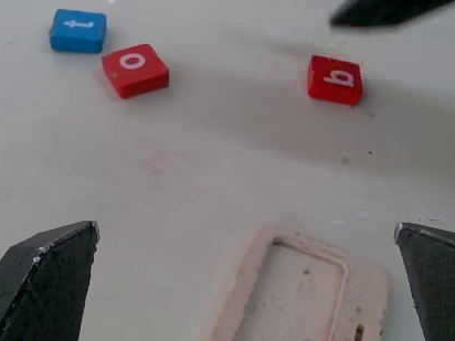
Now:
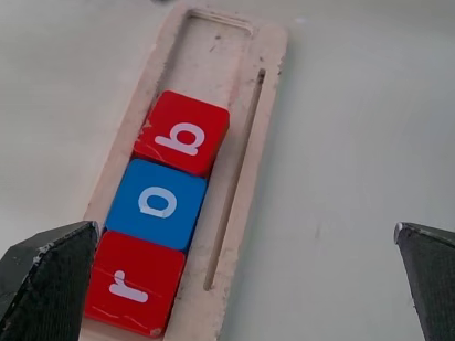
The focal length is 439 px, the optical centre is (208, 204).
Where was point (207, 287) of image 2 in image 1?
out of view
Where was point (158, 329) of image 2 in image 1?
out of view
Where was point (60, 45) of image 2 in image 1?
hidden
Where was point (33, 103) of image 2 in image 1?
out of view
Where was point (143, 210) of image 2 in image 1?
out of view
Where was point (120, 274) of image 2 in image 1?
out of view
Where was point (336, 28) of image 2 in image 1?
hidden
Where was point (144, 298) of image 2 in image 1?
out of view
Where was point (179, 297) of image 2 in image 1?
out of view
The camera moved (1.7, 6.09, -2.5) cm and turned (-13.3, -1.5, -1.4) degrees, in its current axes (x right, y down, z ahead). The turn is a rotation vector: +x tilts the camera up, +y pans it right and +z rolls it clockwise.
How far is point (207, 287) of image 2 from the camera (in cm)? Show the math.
Same point in image 1: out of view, so can't triangulate
Depth ≈ 15.5 cm
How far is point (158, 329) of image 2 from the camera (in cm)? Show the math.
Same point in image 1: out of view, so can't triangulate
Depth ≈ 14.3 cm
